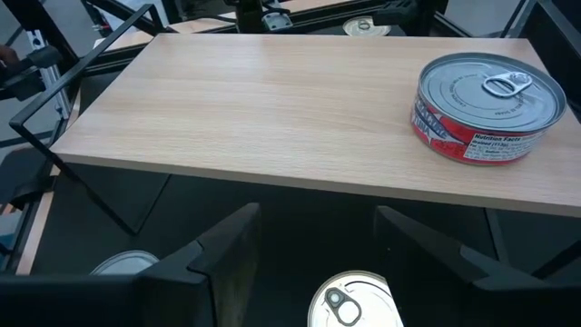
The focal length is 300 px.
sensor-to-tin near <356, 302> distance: 24.4 centimeters.
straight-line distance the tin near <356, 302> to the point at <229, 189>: 20.8 centimeters.
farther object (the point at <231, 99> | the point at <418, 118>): The point at <231, 99>.
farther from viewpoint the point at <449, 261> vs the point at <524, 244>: The point at <524, 244>.
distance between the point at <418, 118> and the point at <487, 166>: 5.4 centimeters.
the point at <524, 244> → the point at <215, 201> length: 34.6 centimeters.
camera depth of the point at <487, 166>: 19.1 centimeters.
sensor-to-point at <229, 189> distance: 38.0 centimeters.
